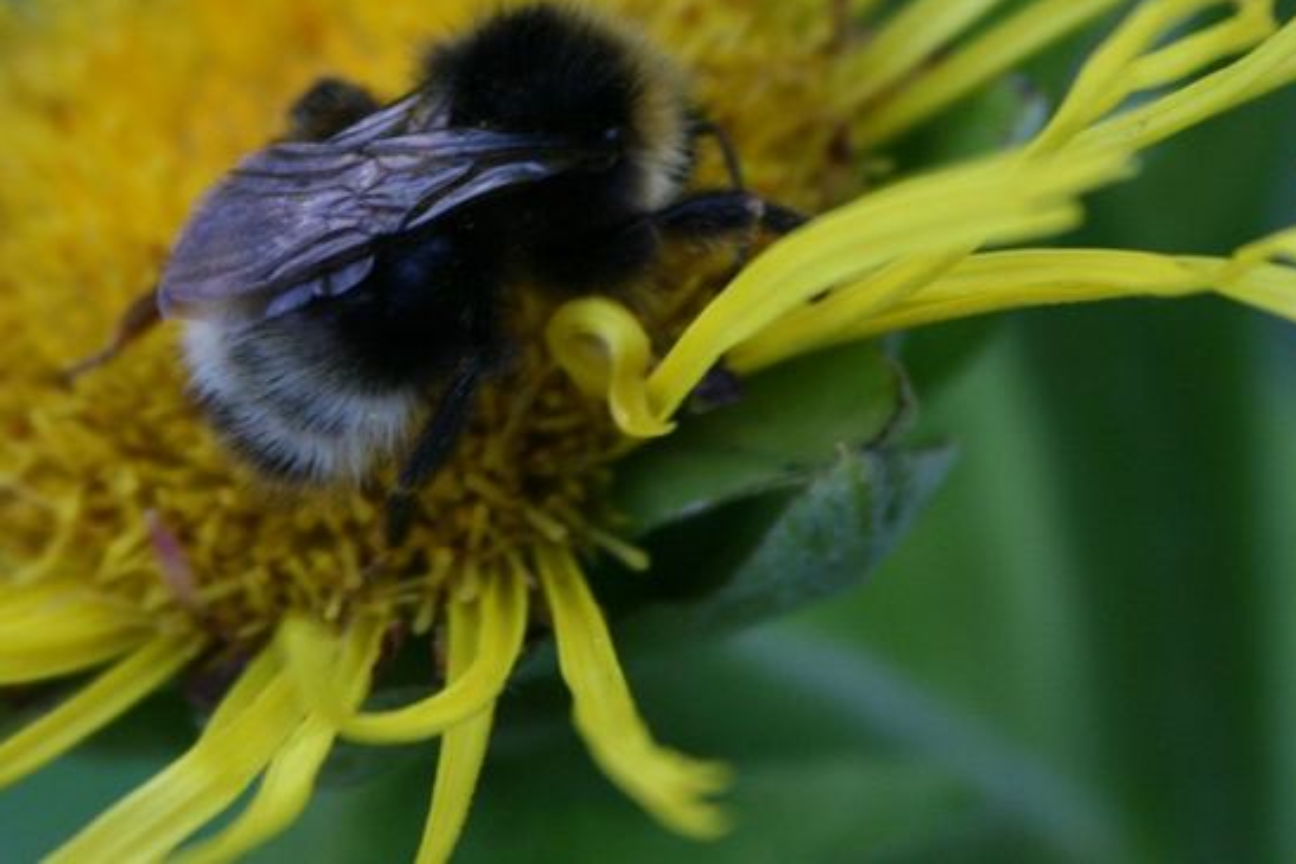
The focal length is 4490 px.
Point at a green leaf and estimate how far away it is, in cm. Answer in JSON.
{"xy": [787, 543], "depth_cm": 12.5}
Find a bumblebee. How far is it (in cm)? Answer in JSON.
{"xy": [432, 237], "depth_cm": 13.0}
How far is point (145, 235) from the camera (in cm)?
14.7
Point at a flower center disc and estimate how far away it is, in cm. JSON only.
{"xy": [204, 95], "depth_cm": 15.2}
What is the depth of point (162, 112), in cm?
15.3
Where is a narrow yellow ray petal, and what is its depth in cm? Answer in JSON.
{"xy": [825, 268], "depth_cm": 12.0}
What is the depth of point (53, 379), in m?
0.146
